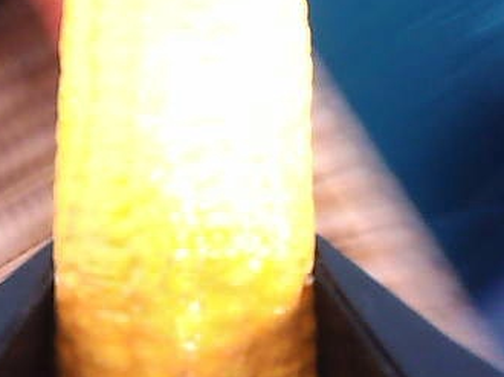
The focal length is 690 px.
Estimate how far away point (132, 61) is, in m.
0.095
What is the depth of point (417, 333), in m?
0.087
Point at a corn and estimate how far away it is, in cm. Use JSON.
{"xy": [185, 151], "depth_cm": 9.1}
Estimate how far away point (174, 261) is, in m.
0.088
